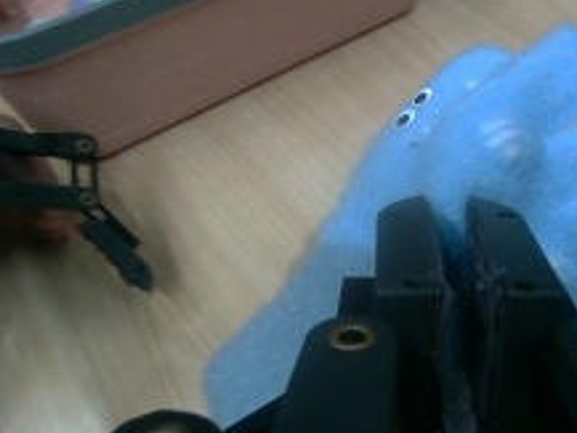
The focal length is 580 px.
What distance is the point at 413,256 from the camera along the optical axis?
0.083 meters

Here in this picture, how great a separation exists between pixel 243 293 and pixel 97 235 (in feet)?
0.220

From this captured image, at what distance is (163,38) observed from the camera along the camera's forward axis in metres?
0.298

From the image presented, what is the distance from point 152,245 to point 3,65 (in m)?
0.101

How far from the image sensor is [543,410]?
0.073 metres

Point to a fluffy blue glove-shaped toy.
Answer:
(570, 155)

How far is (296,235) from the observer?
0.947 ft

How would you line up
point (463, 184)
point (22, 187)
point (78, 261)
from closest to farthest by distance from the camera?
point (463, 184), point (22, 187), point (78, 261)

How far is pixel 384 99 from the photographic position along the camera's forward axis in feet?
1.089

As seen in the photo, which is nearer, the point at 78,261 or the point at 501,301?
the point at 501,301

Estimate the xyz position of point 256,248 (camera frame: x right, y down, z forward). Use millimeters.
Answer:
(-14, 16, 289)

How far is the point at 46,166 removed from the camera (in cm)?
28.6

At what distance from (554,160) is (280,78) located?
0.870 feet

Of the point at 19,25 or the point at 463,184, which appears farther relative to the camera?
the point at 19,25

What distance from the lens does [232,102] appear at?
35.1cm

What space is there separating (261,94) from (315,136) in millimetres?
49

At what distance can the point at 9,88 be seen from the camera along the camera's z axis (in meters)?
0.290

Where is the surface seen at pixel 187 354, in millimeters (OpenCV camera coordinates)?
(-43, 61, 264)
